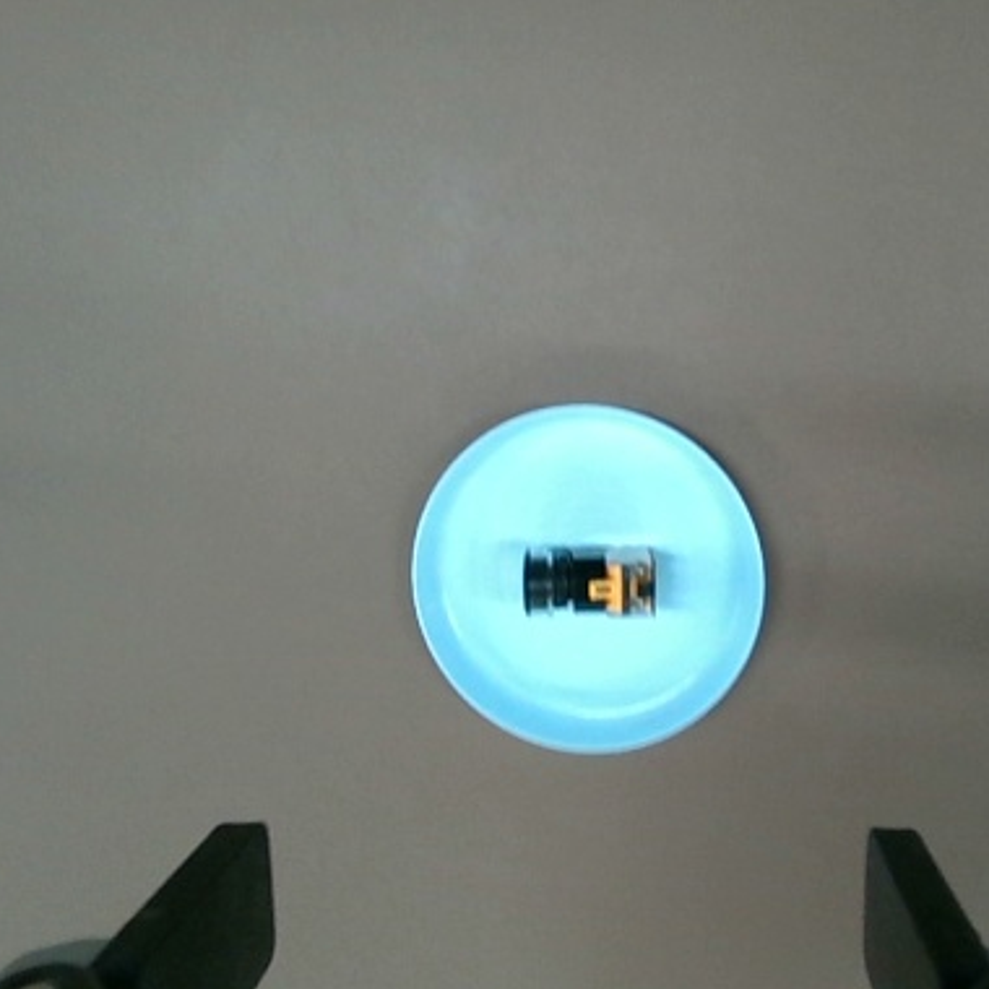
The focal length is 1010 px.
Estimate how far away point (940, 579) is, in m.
0.525
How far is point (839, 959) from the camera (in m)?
0.568
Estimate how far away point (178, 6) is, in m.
0.516
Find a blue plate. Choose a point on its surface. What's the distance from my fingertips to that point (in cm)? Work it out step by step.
Where the fingertips would meet: pixel (569, 884), depth ≈ 16.4 cm
Blue plate: pixel (563, 477), depth ≈ 53.0 cm
Forward = object depth − fingertip depth = 53.0 − 16.4 = 36.6 cm
Right of the fingertips ≈ -2.6 cm
Down from the fingertips ≈ -7.6 cm
Distance = √(forward² + right² + down²) = √(36.6² + (-2.6)² + (-7.6)²) = 37.5 cm
